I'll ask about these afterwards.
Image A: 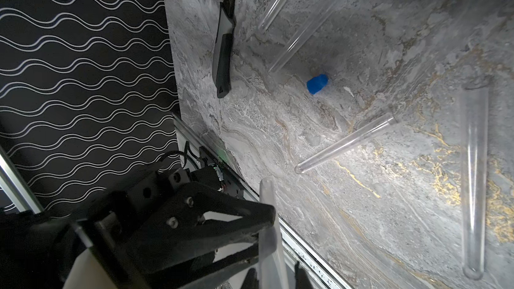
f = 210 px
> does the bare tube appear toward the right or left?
Right
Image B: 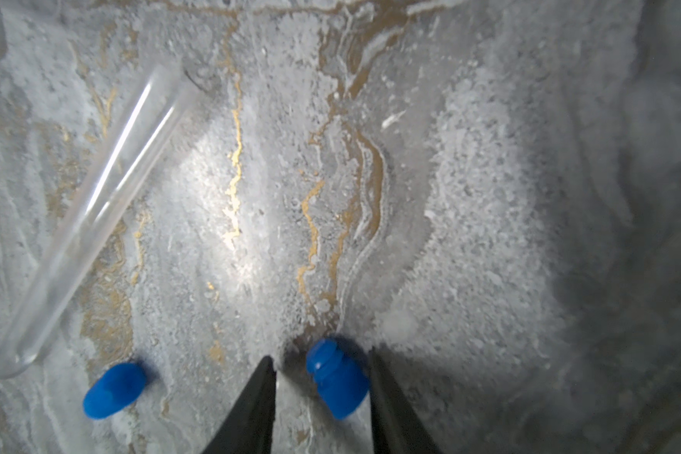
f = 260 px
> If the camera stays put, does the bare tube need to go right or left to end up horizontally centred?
Right
